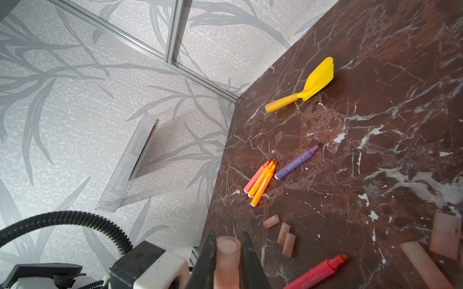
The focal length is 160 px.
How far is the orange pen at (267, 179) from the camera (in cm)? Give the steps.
Real size ≈ 12.1 cm
Edges: (252, 206), (276, 163)
Apparent size = √((276 - 252)² + (206 - 163)²) = 49 px
Distance from the camera = focal length · real size / apparent size = 160 · 12.1 / 49 = 39.5 cm
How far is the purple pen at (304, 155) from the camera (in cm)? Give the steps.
Real size ≈ 12.0 cm
Edges: (275, 178), (321, 143)
Apparent size = √((321 - 275)² + (178 - 143)²) = 58 px
Distance from the camera = focal length · real size / apparent size = 160 · 12.0 / 58 = 33.1 cm
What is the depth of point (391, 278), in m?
0.178
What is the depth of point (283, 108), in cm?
47.1
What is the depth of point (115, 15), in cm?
67.3
